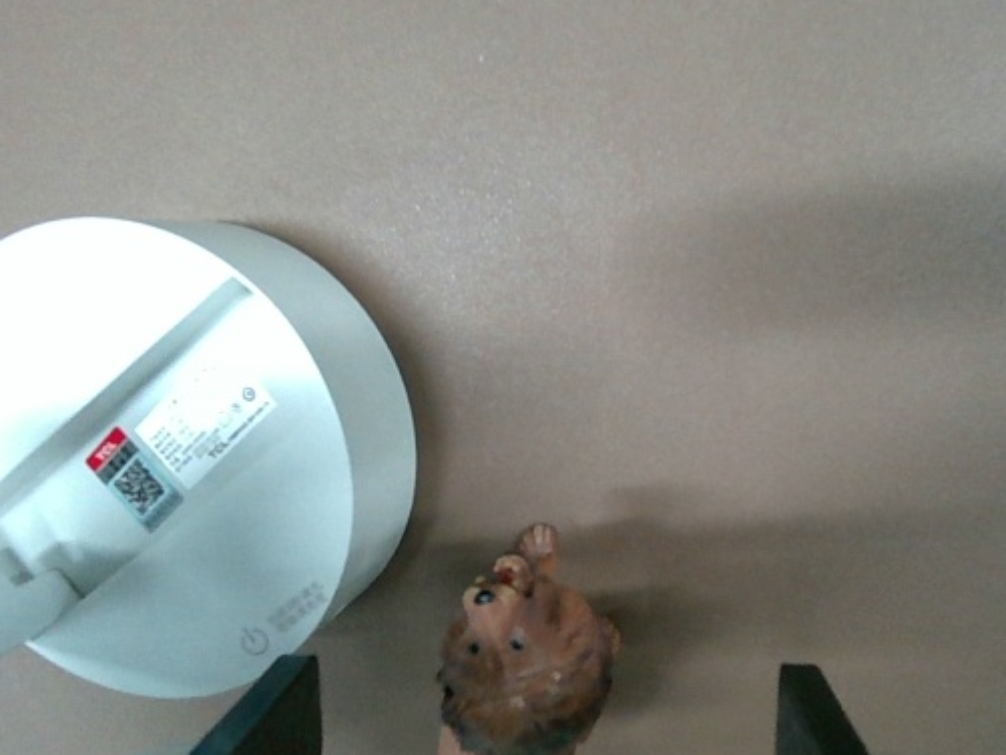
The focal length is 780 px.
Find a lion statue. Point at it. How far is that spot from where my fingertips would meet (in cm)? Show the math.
Where the fingertips would meet: at (549, 708), depth: about 16.4 cm
Lion statue: at (525, 683), depth: about 13.7 cm
Ahead = object depth - fingertip depth = 13.7 - 16.4 = -2.7 cm
Right of the fingertips: about -0.3 cm
Down from the fingertips: about -1.5 cm
Straight-line distance = sqrt(ahead^2 + right^2 + down^2) = sqrt((-2.7)^2 + (-0.3)^2 + (-1.5)^2) = 3.1 cm
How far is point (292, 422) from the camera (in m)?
0.175
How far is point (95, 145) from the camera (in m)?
0.204
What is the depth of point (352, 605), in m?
0.220
